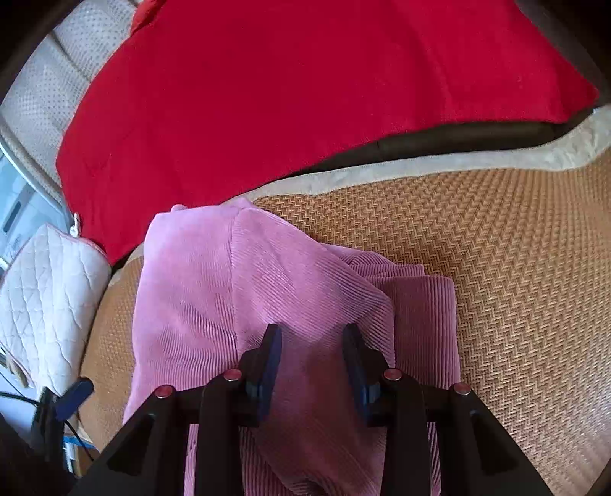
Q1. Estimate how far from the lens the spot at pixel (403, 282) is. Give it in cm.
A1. Along the camera's viewing axis, the spot at pixel (403, 282) is 12.4 cm out.

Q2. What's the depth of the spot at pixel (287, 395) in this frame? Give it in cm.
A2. Measured from the camera, the spot at pixel (287, 395) is 10.3 cm away.

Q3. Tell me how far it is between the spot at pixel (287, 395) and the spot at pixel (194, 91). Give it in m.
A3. The real-world distance between the spot at pixel (287, 395) and the spot at pixel (194, 91) is approximately 0.378 m.

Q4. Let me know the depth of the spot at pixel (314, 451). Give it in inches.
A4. The z-distance from the camera to the spot at pixel (314, 451) is 3.4 in.

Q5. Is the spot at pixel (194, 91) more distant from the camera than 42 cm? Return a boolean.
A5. False

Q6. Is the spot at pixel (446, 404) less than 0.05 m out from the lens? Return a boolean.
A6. False

